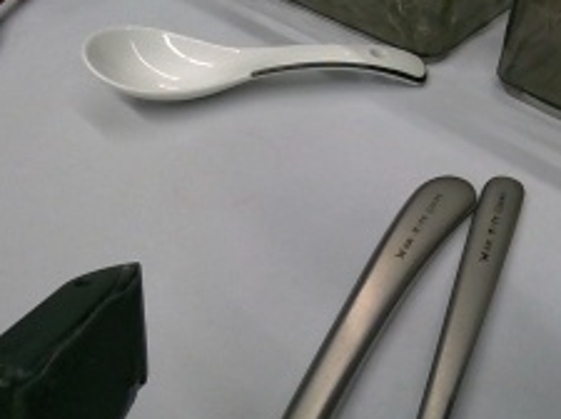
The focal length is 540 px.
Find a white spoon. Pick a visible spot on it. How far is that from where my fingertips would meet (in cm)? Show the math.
Where the fingertips would meet: at (356, 281), depth ≈ 11.2 cm
White spoon: at (153, 63), depth ≈ 22.0 cm
Forward = object depth − fingertip depth = 22.0 − 11.2 = 10.8 cm
Right of the fingertips ≈ -7.4 cm
Down from the fingertips ≈ -8.2 cm
Distance = √(forward² + right² + down²) = √(10.8² + (-7.4)² + (-8.2)²) = 15.4 cm
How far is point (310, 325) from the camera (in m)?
0.15
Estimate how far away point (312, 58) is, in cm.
21.0
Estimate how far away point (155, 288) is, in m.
0.16
